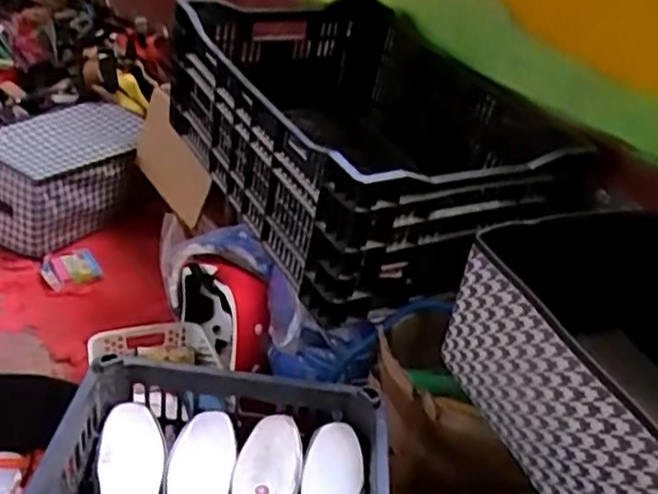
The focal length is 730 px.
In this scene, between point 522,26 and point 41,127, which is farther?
point 41,127

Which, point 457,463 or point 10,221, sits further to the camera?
point 10,221

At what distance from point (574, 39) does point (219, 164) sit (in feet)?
1.87

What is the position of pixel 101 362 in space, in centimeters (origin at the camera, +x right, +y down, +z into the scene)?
(-25.8, 13.2, 82.1)

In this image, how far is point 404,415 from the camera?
89.4cm

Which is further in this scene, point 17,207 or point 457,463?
point 17,207

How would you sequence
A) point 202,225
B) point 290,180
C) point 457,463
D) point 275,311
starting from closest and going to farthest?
1. point 457,463
2. point 290,180
3. point 275,311
4. point 202,225

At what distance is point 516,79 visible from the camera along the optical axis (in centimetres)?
120.7

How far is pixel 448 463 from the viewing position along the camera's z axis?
86.8 centimetres

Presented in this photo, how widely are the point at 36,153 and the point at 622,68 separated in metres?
1.22

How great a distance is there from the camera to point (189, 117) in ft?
3.87

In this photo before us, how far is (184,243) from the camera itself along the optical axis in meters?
1.24

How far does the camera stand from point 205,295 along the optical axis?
123.1 cm

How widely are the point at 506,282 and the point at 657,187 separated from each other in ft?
1.21

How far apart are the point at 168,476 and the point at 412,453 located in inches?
11.64

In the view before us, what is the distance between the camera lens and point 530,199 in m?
0.99

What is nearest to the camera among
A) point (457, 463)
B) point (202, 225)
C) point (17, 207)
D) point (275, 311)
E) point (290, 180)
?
point (457, 463)

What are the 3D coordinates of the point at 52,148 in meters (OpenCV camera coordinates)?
(-0.612, -0.219, 1.603)

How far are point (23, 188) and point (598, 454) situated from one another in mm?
1240

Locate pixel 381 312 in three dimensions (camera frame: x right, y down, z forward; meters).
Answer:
(0.071, 0.088, 0.979)

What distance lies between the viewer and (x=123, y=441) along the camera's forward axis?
82.2 centimetres

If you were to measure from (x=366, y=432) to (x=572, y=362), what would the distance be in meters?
0.27

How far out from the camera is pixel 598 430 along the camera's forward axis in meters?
0.65
